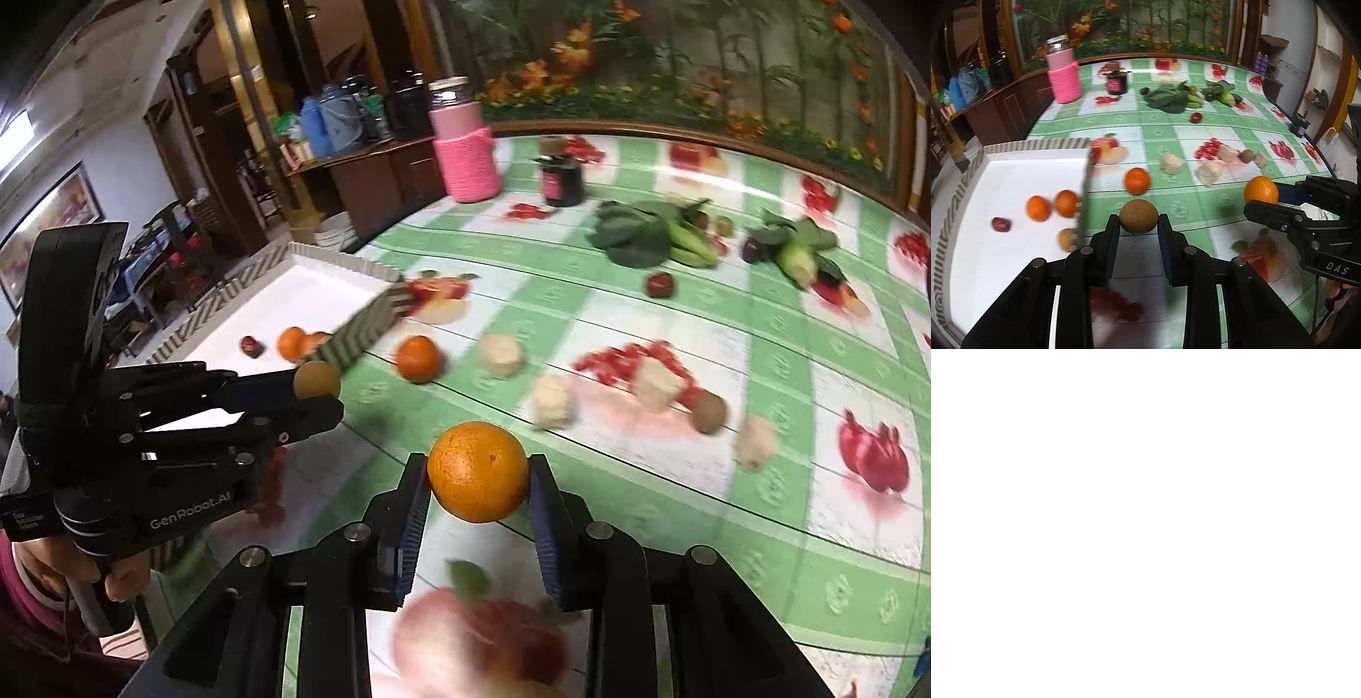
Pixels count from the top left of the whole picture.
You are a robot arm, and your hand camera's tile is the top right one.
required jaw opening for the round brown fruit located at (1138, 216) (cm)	3
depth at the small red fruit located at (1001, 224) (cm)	15
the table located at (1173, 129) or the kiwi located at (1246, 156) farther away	table
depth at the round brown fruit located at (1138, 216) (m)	0.11
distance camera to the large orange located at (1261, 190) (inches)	4
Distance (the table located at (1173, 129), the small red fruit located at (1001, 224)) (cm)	31
